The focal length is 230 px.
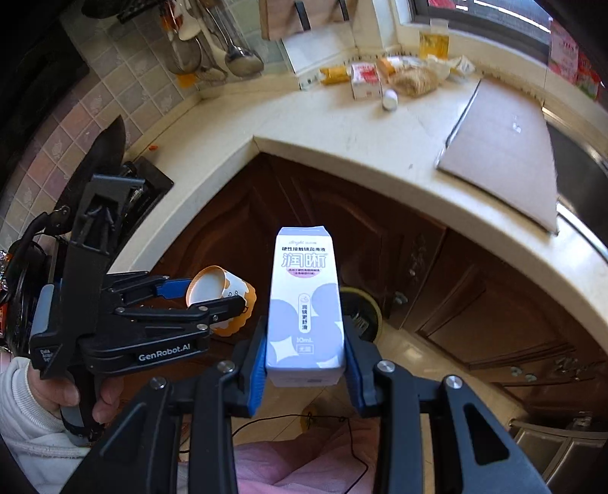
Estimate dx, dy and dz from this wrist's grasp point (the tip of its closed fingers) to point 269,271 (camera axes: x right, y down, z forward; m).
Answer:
(-0.100, -0.008, 0.528)

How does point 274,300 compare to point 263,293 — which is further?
point 263,293

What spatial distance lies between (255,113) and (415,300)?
1.738 feet

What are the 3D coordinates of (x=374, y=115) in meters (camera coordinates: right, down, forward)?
(0.109, -0.226, 0.298)

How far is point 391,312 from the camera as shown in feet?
2.24

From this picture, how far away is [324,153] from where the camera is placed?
0.28 meters

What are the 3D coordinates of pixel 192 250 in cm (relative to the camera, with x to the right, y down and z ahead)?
(-21.9, -2.1, 42.1)

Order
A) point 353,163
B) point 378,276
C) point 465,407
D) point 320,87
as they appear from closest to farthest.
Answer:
point 465,407 < point 353,163 < point 320,87 < point 378,276

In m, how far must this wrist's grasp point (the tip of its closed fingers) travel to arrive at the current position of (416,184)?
0.19

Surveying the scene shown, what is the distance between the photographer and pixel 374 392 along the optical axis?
6.7 cm

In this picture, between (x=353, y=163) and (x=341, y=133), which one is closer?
(x=353, y=163)

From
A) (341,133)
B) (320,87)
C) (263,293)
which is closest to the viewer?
(341,133)

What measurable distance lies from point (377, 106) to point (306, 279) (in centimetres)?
34.6

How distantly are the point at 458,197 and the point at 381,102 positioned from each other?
0.24 metres

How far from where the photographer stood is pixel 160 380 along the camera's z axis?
2.46 inches

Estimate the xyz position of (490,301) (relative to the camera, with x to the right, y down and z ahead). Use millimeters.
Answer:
(299, 64, 282)

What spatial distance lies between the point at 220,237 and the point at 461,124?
1.581 ft

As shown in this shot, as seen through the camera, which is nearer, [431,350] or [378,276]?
[378,276]

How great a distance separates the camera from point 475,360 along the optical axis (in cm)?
50.2

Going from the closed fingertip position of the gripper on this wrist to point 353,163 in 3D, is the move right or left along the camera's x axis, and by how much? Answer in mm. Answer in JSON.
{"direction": "right", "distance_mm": 58}

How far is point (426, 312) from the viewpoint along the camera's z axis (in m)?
0.51

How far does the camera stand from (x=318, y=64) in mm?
407

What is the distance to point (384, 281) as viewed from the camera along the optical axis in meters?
0.52

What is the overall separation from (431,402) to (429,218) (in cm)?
23.0

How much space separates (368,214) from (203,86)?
76.1cm

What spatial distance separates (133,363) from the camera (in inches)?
3.65

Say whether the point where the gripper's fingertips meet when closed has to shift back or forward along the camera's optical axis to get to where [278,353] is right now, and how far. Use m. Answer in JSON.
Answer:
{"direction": "back", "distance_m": 0.034}
